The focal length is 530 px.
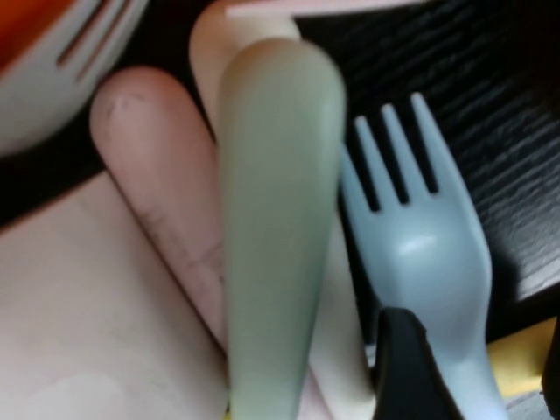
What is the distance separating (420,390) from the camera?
79 millimetres

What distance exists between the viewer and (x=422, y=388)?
0.08 m

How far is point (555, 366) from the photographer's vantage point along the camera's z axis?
0.11 meters

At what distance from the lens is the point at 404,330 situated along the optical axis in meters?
0.10

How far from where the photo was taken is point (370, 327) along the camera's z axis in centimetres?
13.4

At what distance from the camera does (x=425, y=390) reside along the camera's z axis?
3.09 inches
